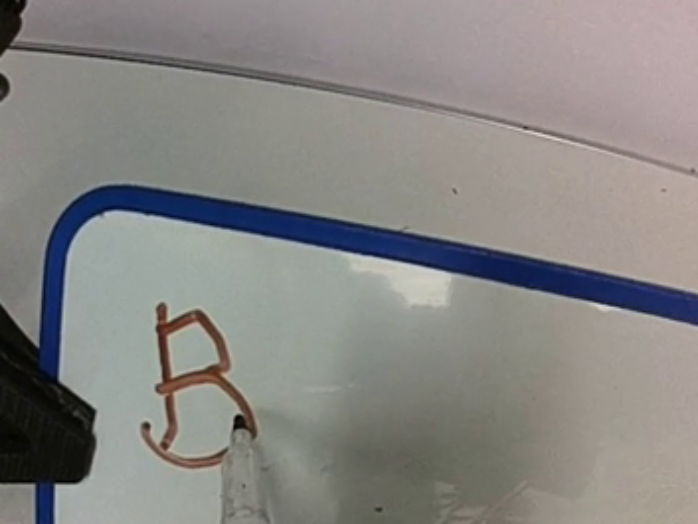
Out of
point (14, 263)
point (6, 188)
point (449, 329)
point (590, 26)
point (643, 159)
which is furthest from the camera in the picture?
point (643, 159)

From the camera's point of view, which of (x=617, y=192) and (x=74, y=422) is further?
(x=617, y=192)

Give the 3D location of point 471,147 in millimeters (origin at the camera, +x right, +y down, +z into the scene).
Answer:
(95, -88, 518)

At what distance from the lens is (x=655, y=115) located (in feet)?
1.751

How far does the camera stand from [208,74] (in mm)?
598

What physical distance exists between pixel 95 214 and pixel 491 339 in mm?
92

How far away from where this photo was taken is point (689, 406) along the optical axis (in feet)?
0.437

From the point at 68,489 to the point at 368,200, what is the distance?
32.9 cm

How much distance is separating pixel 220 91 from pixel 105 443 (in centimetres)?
45.9

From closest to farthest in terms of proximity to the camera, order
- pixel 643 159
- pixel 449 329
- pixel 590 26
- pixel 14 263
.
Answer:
pixel 449 329, pixel 14 263, pixel 590 26, pixel 643 159

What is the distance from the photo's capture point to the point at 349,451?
15.0cm

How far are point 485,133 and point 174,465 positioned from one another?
0.434 metres

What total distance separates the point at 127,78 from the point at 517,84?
0.350 metres

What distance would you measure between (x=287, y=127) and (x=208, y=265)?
0.399 metres

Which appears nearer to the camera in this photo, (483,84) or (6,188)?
(6,188)

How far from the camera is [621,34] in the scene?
1.642ft

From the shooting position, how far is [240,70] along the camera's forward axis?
65.1cm

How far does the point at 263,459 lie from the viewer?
0.154m

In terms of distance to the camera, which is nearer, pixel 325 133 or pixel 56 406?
pixel 56 406

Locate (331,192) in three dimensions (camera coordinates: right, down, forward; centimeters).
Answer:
(-1.2, -4.8, 47.0)

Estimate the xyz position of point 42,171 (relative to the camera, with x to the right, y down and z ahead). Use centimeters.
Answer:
(-23.3, -7.2, 48.2)

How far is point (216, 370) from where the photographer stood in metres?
0.153

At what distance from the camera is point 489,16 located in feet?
1.744
